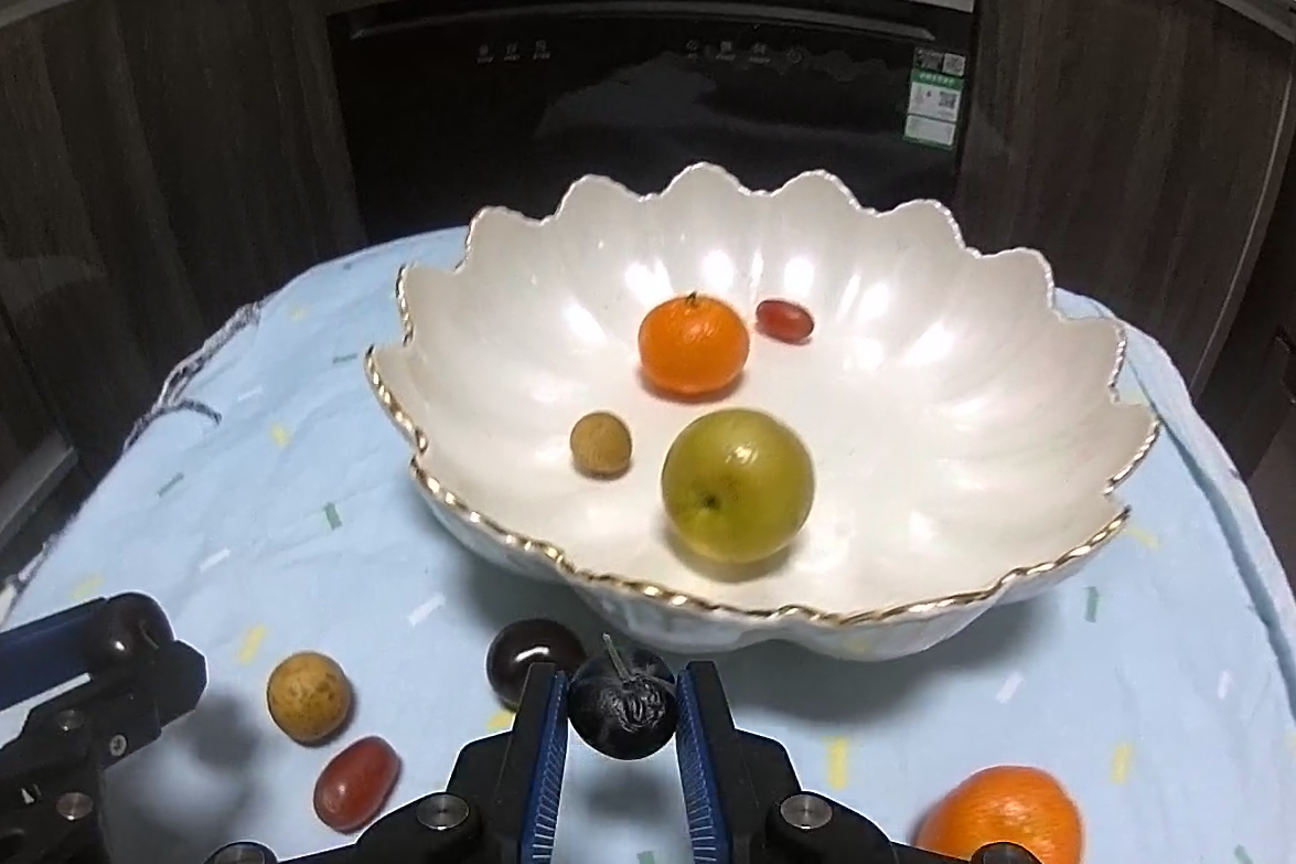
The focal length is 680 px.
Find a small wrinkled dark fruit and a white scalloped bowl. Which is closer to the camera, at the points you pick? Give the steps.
Small wrinkled dark fruit: at (624, 707), depth ≈ 11.6 cm
White scalloped bowl: at (1030, 355), depth ≈ 24.7 cm
Compare the depths: 11.6 < 24.7
Closer to the camera: small wrinkled dark fruit
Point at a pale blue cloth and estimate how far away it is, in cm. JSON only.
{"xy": [257, 457], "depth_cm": 27.4}
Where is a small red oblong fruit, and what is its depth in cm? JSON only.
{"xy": [355, 782], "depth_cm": 16.1}
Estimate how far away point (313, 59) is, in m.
0.53
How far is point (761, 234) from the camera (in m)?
0.33
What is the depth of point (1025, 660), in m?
0.19
